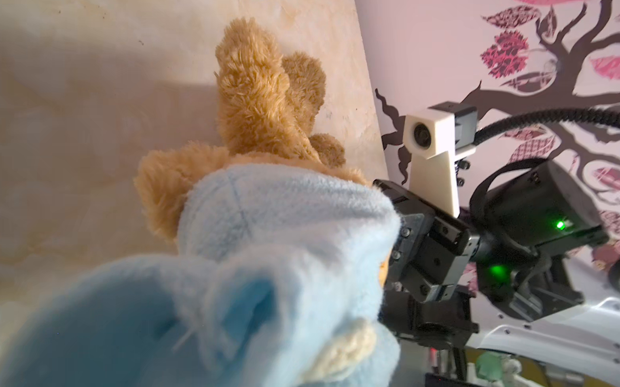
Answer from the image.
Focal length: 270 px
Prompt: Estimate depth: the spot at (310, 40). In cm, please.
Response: roughly 42.0 centimeters

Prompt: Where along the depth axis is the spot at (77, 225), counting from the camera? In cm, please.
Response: roughly 15.3 centimeters

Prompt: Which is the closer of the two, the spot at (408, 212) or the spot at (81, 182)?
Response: the spot at (81, 182)

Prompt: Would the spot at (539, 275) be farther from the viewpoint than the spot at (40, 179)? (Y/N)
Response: Y

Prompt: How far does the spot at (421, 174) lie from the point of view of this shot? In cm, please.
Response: roughly 23.7 centimeters

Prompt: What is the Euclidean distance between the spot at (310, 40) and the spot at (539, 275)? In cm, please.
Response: roughly 40.9 centimeters

